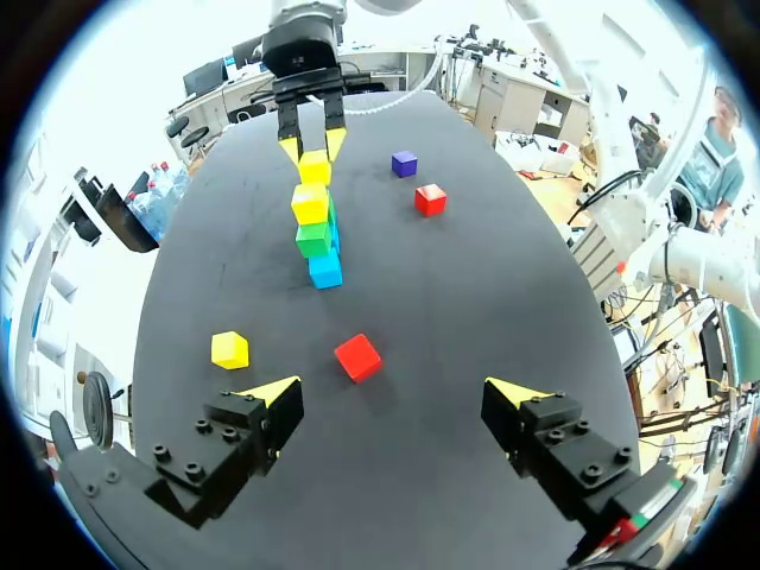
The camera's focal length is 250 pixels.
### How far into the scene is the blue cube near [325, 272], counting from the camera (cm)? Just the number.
24.8

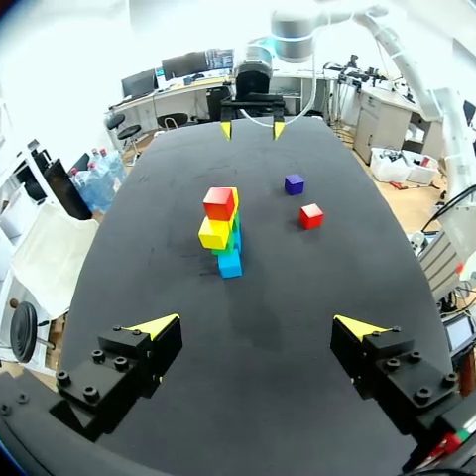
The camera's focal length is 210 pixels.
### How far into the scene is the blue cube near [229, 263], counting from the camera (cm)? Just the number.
29.5

